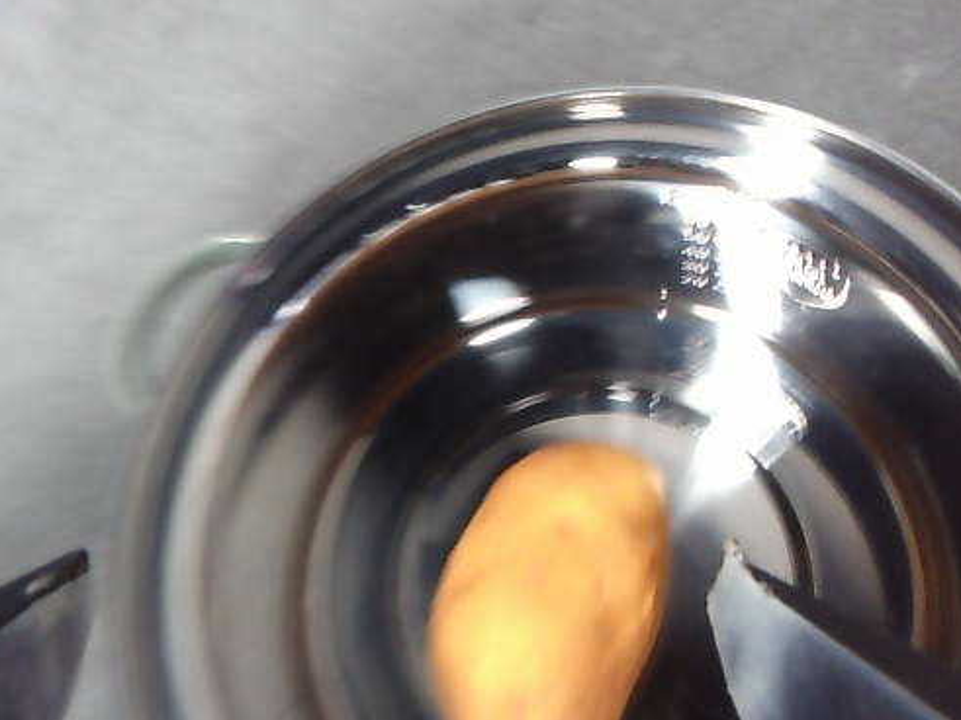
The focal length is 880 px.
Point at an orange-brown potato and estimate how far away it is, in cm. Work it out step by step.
Location: (549, 605)
Endpoints: (430, 607), (662, 624)
Size in pixels = √((662 − 430)² + (624 − 607)²) = 233 px
Real size ≈ 6.3 cm
Distance from the camera = focal length × real size ÷ size in pixels = 880 × 6.3 ÷ 233 = 23.8 cm
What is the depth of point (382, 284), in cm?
26.8
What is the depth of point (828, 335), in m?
0.24
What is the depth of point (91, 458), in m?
0.41
